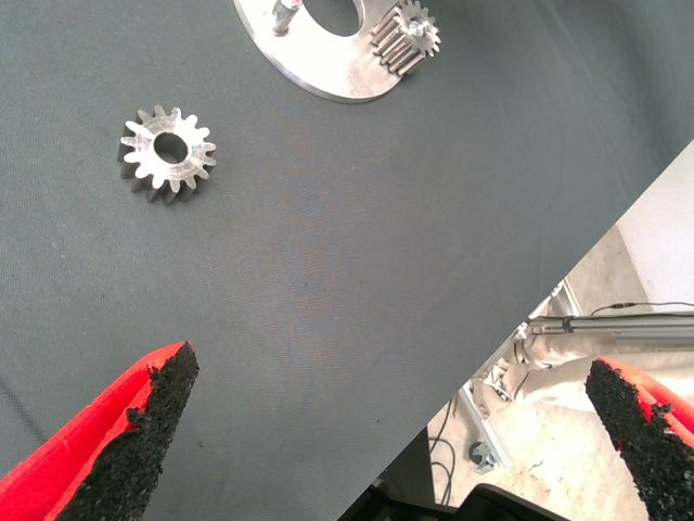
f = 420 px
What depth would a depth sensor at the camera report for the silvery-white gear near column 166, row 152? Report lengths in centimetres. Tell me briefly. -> I'd say 20.9 centimeters.
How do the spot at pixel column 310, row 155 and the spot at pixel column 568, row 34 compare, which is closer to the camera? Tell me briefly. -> I'd say the spot at pixel column 310, row 155.
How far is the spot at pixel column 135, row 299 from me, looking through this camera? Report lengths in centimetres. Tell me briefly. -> The depth is 20.0 centimeters.
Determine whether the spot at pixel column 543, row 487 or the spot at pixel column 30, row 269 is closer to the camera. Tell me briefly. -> The closer one is the spot at pixel column 30, row 269.
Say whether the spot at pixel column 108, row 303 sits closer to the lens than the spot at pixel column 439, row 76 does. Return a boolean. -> true
